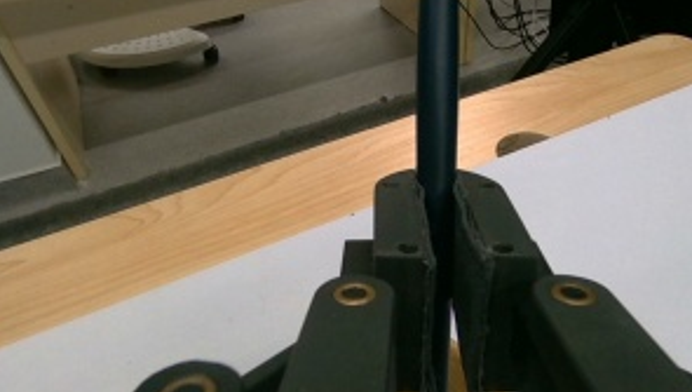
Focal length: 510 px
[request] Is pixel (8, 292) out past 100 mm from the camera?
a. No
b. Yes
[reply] b
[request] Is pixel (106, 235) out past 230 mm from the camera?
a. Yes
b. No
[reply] a
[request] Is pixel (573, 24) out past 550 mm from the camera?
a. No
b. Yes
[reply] b
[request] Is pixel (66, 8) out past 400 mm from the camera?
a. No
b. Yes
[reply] b
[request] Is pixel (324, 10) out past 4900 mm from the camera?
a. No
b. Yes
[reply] a
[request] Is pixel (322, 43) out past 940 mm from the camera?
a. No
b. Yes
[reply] b
